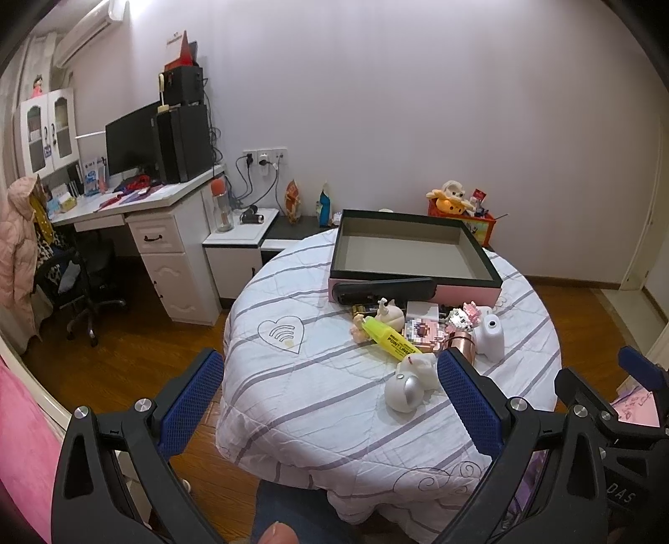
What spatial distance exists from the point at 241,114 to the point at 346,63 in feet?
1.94

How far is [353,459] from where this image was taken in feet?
0.68

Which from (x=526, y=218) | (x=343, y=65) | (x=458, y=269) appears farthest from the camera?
(x=526, y=218)

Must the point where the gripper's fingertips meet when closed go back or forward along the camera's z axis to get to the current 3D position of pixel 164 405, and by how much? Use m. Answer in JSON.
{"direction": "back", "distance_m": 0.066}

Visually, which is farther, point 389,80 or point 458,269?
point 389,80

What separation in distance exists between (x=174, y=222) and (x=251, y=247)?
1.217 feet

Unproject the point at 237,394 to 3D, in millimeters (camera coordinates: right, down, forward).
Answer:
(-114, 149, 284)

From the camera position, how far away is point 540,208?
120.4 cm

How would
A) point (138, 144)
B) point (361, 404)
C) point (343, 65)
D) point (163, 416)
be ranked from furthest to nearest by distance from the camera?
point (138, 144) → point (343, 65) → point (361, 404) → point (163, 416)

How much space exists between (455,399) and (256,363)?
0.27 metres

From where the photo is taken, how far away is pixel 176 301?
1.17 m

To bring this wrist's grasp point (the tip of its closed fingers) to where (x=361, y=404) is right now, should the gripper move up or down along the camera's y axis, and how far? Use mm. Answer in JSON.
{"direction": "down", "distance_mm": 107}

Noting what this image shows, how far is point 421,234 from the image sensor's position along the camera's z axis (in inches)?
21.67

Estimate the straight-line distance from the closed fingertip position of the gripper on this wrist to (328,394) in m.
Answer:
0.17

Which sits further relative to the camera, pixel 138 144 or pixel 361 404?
pixel 138 144

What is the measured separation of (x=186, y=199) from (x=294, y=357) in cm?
97.1

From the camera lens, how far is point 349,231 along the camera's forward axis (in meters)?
0.57

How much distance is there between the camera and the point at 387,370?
0.964 feet

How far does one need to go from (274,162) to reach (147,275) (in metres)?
1.32

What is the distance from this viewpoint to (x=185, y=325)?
126.5cm

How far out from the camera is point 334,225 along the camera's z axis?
1292 millimetres

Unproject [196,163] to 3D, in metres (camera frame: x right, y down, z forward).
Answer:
(-0.634, -0.539, 1.044)

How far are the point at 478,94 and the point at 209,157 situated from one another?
1.44 meters

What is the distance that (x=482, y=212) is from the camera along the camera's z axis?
1134 millimetres

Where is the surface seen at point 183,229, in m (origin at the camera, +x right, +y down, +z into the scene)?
(-0.618, -0.195, 0.969)

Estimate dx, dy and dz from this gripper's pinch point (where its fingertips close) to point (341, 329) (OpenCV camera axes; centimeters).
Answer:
(1.9, 3.9, 21.9)
